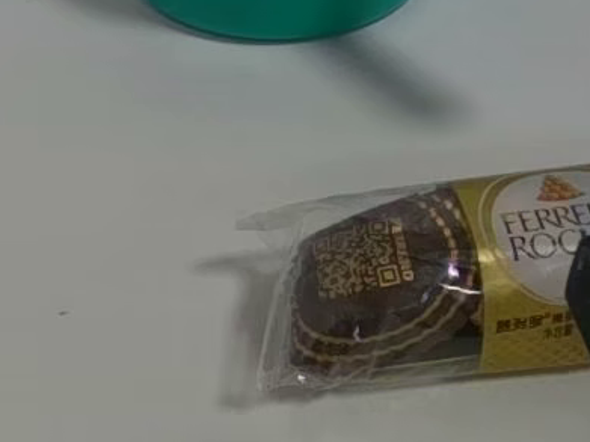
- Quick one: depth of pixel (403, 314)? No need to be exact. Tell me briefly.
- Roughly 211 millimetres.
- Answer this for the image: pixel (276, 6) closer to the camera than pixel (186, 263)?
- No
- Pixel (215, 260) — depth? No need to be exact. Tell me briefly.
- About 253 millimetres.
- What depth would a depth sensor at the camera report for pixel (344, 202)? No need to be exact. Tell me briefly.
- Somewhere near 269 millimetres.
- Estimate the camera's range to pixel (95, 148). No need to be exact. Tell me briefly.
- 287 millimetres from the camera.
